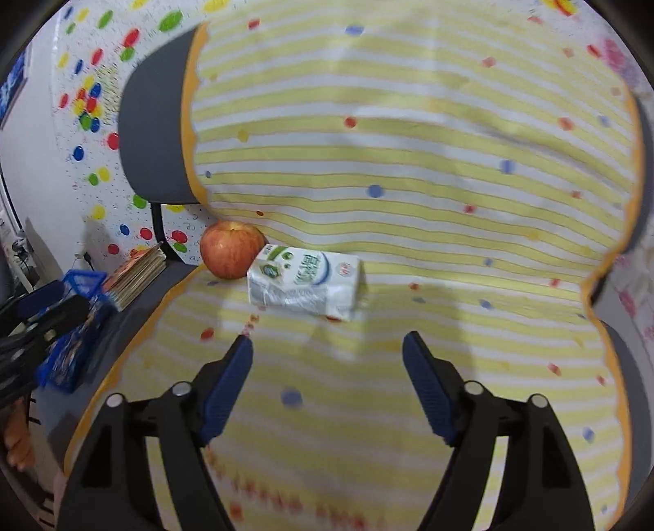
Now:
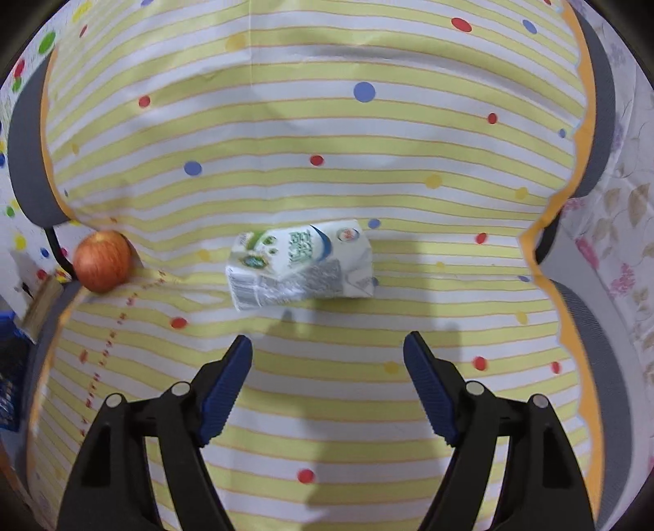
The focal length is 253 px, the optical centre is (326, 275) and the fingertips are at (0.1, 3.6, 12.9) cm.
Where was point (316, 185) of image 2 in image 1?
[461, 226]
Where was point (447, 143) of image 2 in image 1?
[548, 210]
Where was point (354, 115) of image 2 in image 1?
[499, 182]
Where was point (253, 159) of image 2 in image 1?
[426, 198]
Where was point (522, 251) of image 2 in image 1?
[580, 295]
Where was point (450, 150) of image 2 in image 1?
[549, 215]
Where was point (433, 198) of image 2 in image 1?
[531, 248]
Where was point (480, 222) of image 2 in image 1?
[557, 270]
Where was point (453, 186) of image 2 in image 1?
[545, 241]
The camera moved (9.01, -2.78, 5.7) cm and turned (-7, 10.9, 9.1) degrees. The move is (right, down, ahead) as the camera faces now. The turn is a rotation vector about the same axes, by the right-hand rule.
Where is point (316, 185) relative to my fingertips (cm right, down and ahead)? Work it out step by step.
Match in image 1: (461, 226)
Lens distortion: too large to triangulate
Estimated depth ≈ 18.3 cm
Right of the camera ≈ -0.7 cm
Down from the camera ≈ -6.9 cm
From the fingertips = (right, down, depth) - fingertips = (-0.7, -6.9, 18.3) - (0.1, 3.6, 12.9) = (-0.8, -10.5, 5.4) cm
Between the fingers? no
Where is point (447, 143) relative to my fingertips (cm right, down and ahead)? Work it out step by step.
Match in image 1: (548, 210)
Lens distortion: too large to triangulate
Estimated depth ≈ 15.1 cm
Right of the camera ≈ 8.9 cm
Down from the camera ≈ -9.7 cm
From the fingertips = (right, down, depth) - fingertips = (8.9, -9.7, 15.1) - (0.1, 3.6, 12.9) = (8.8, -13.3, 2.2) cm
Between the fingers? no
